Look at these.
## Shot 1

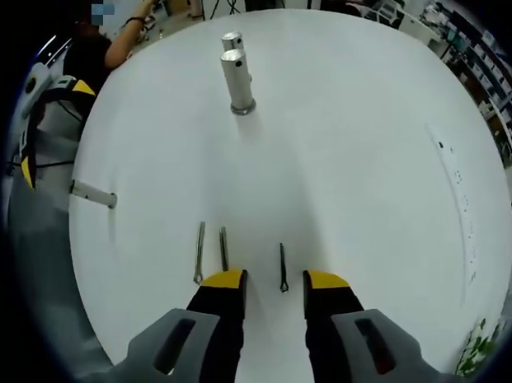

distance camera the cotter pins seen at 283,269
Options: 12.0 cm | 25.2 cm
12.0 cm
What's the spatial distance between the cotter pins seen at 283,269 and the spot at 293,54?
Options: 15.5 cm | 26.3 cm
26.3 cm
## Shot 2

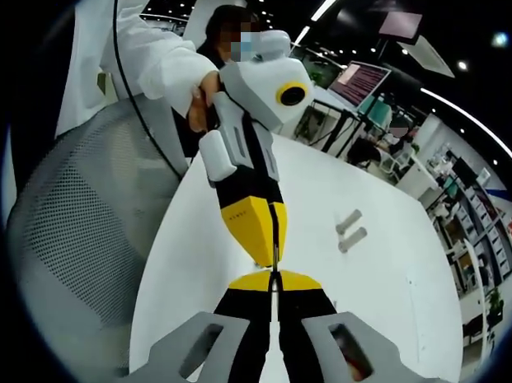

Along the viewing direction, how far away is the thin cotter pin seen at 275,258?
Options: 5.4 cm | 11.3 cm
11.3 cm
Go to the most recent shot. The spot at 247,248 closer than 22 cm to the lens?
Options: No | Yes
Yes
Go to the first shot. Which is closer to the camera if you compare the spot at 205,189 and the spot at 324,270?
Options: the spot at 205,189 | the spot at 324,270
the spot at 324,270
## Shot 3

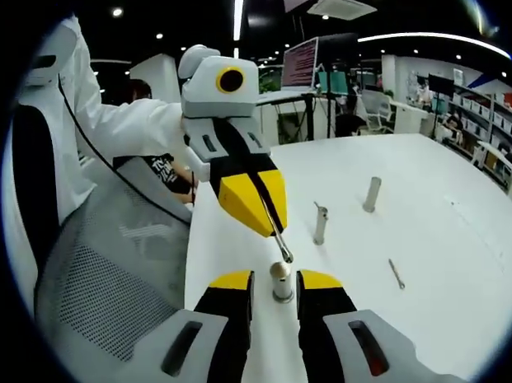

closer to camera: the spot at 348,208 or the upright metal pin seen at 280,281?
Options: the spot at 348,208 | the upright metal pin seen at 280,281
the upright metal pin seen at 280,281
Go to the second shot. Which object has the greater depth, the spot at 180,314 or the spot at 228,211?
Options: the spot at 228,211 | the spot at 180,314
the spot at 180,314
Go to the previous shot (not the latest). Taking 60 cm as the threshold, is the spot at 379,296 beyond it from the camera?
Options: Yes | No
No
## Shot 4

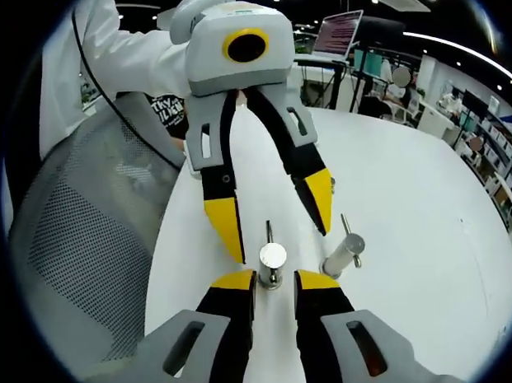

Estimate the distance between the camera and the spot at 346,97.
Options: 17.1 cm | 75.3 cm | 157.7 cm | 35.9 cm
157.7 cm
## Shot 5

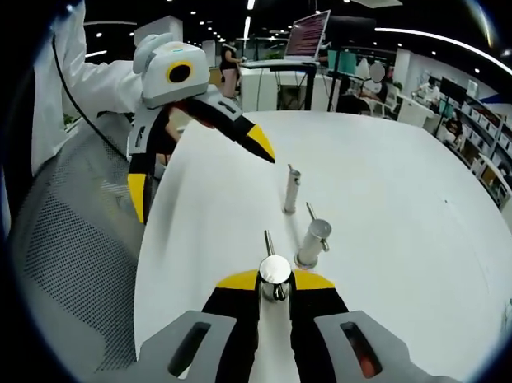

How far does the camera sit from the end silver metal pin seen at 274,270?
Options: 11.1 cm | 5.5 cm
11.1 cm
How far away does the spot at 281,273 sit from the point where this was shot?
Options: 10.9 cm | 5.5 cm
10.9 cm
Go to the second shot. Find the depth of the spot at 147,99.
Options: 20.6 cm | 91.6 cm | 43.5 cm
20.6 cm
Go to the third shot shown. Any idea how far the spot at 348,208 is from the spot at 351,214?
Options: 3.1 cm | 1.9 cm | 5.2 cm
1.9 cm
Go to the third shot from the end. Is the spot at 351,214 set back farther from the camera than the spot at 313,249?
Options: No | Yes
Yes
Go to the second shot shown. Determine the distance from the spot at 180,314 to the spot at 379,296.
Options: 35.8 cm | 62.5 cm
35.8 cm
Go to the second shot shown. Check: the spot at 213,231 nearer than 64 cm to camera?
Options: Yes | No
Yes
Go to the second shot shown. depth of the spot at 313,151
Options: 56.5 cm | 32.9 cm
56.5 cm
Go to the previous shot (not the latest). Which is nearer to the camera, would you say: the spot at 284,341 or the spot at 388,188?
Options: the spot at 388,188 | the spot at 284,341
the spot at 284,341
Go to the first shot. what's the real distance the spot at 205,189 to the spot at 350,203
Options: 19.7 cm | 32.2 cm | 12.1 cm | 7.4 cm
12.1 cm
